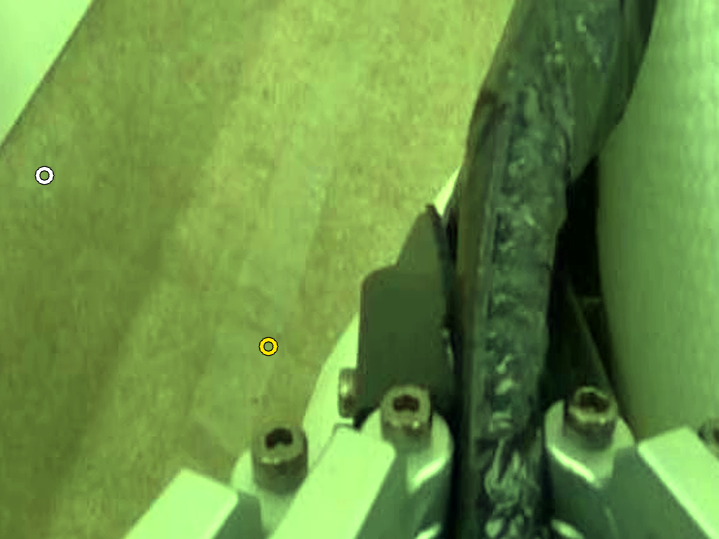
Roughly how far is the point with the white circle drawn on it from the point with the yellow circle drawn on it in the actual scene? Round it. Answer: About 20 cm apart.
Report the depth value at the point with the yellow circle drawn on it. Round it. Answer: Roughly 53 cm.
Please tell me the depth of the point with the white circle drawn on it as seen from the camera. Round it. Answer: About 51 cm.
